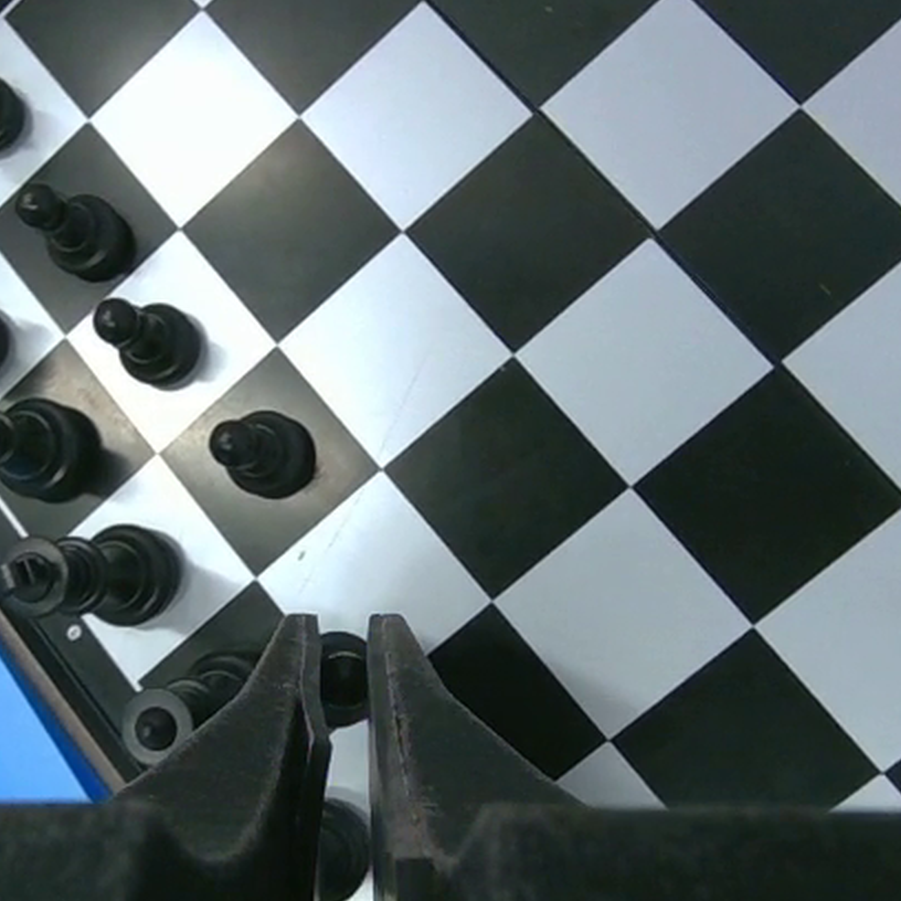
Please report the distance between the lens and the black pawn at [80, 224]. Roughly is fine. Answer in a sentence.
Along the camera's viewing axis, the black pawn at [80, 224] is 18 cm out.
